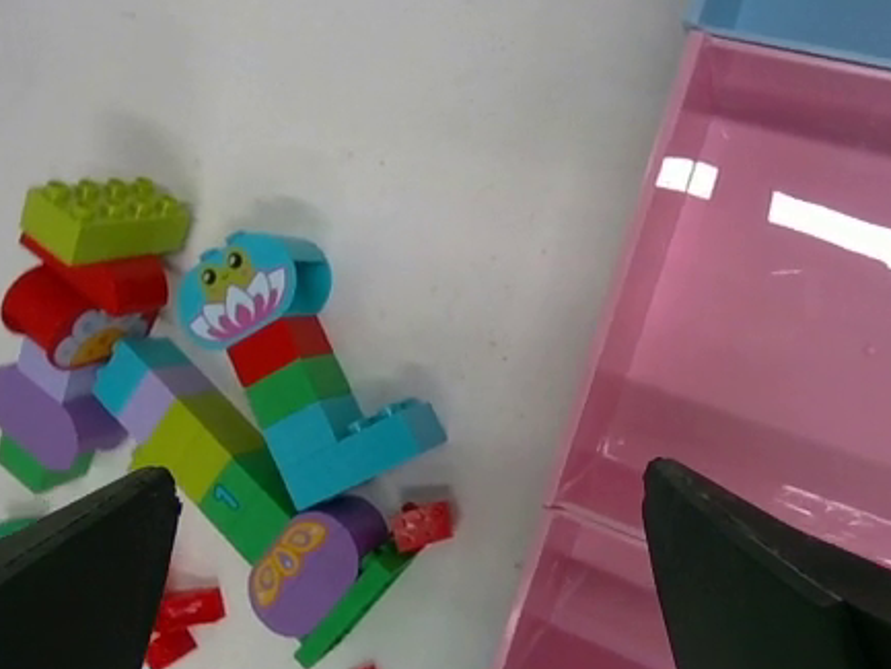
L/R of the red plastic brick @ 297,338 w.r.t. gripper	left
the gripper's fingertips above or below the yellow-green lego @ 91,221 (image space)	below
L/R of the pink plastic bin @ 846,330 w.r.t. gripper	right
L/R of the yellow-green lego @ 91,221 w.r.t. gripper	left
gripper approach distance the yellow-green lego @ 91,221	179 mm
